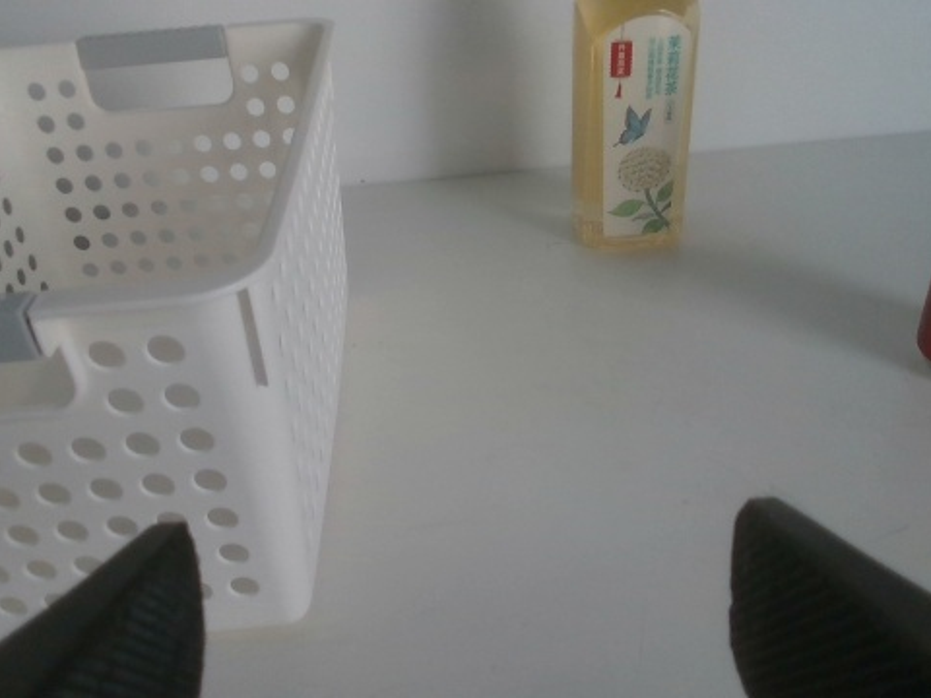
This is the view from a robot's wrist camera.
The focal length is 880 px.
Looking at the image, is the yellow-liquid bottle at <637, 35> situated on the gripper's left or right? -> Right
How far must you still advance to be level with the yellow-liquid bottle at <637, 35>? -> Approximately 36.8 centimeters
